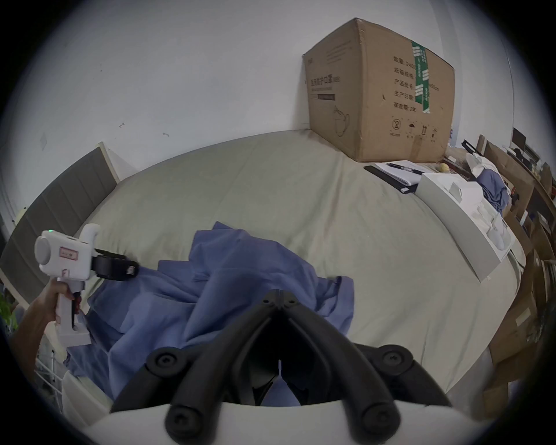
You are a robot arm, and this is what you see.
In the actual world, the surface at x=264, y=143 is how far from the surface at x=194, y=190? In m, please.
0.436 metres.
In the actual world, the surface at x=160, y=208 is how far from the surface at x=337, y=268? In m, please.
0.480 metres.
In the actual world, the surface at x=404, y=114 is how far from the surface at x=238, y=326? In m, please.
0.675 metres.
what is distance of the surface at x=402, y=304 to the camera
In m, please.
0.160 metres.
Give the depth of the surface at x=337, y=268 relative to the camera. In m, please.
0.219 metres.
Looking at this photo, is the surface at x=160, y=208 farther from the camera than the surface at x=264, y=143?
No.
